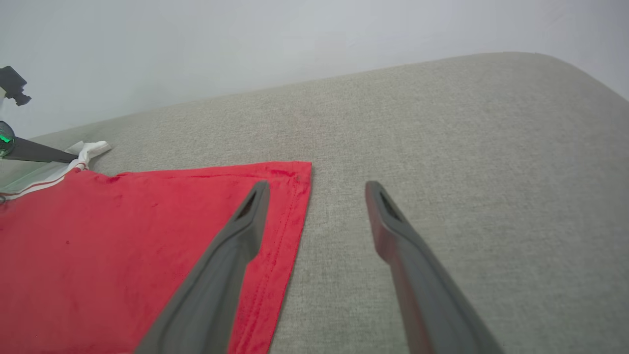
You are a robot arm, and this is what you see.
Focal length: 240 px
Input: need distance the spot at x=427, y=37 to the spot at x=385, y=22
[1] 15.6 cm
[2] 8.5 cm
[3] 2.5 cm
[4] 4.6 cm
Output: [2] 8.5 cm
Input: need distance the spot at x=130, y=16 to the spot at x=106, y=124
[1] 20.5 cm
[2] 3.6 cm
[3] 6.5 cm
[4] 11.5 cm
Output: [1] 20.5 cm
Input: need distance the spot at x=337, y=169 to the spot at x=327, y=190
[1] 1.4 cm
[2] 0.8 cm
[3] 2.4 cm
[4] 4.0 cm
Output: [3] 2.4 cm
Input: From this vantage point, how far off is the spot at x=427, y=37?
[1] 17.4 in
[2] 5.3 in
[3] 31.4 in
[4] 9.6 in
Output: [1] 17.4 in
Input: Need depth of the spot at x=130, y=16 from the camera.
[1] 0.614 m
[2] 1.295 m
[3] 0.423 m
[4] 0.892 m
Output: [3] 0.423 m
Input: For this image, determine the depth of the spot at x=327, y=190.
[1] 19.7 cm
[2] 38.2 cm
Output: [1] 19.7 cm
